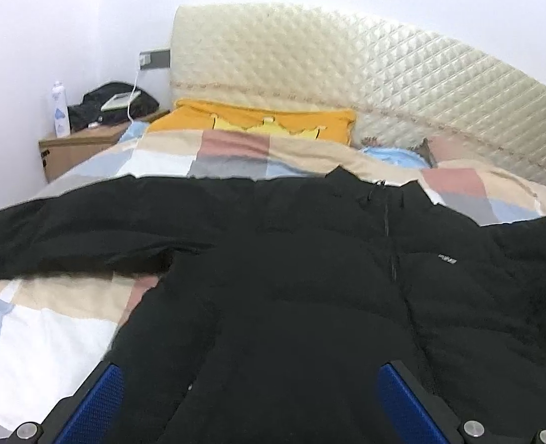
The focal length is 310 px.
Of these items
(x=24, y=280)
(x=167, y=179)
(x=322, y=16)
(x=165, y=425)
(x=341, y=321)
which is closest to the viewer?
(x=165, y=425)

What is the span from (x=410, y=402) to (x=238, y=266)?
0.29m

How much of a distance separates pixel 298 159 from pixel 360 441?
2.136 feet

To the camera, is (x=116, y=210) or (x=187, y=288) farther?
(x=116, y=210)

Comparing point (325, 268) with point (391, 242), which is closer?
point (325, 268)

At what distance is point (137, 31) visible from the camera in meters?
1.10

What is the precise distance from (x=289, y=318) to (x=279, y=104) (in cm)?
92.6

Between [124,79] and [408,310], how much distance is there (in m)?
1.46

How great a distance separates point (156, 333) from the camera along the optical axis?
0.23m

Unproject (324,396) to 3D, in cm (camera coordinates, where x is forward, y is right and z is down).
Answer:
(20.1, 4.0, 12.7)

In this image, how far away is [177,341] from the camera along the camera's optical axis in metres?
0.23

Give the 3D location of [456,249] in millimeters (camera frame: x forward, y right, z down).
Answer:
(437, 298, 33)

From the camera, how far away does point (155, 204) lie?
16.79 inches

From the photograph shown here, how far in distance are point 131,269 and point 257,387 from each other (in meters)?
0.23

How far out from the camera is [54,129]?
3.297ft

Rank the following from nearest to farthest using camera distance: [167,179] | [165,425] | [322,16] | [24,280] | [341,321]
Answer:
[165,425]
[341,321]
[24,280]
[167,179]
[322,16]

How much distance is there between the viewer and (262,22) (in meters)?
0.94

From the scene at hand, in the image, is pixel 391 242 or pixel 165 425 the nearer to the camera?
pixel 165 425

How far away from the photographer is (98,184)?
0.44 m

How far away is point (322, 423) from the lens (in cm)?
18.2

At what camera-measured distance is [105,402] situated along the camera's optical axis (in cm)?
8.0

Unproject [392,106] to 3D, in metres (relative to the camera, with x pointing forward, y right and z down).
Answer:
(0.987, 0.420, -0.422)

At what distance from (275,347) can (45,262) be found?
0.33 m
